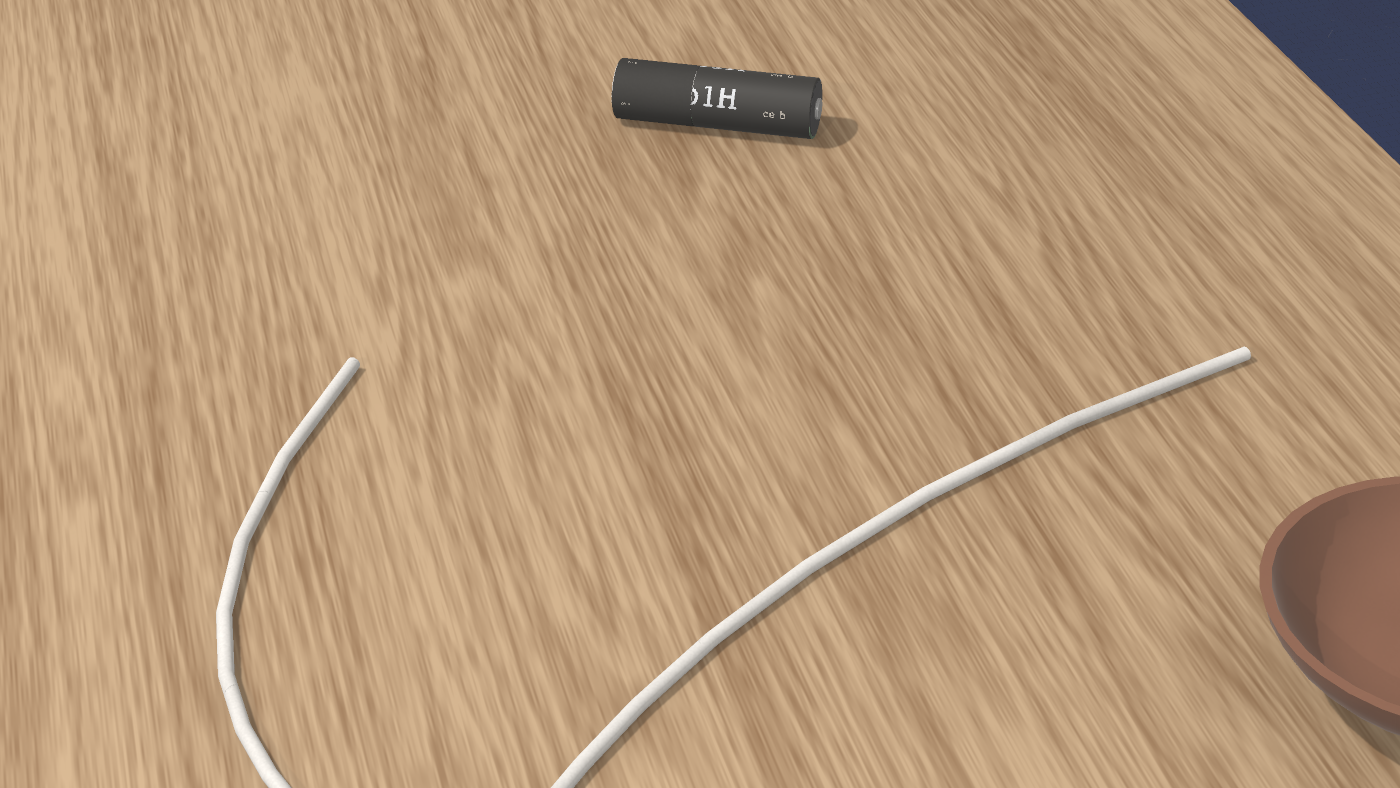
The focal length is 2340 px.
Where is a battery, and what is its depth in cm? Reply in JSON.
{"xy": [717, 98], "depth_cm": 79.6}
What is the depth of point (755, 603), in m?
0.603
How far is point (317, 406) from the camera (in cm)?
67.7
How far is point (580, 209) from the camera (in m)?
0.770
